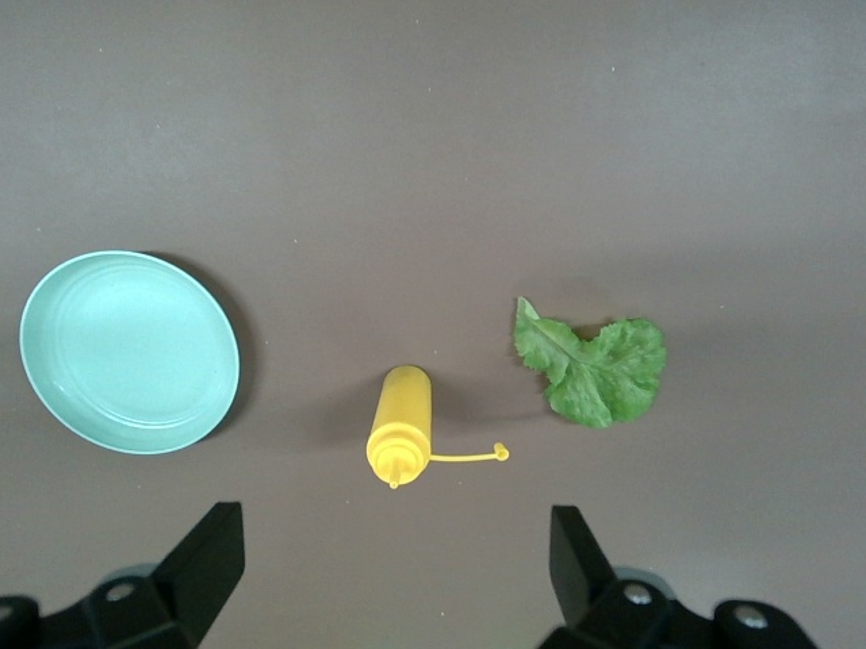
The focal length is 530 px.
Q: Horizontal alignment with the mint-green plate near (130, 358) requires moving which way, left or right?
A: left
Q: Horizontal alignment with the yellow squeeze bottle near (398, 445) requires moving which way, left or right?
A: left
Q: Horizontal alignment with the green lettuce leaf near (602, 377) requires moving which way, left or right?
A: right
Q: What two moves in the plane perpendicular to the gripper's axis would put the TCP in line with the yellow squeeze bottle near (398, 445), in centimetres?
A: left by 1.4 cm, down by 4.9 cm
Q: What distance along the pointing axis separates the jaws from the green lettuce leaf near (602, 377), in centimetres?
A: about 34.2 cm
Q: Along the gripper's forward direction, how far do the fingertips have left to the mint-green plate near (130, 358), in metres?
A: about 0.341 m
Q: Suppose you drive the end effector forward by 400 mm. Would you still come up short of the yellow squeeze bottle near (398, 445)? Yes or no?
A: no
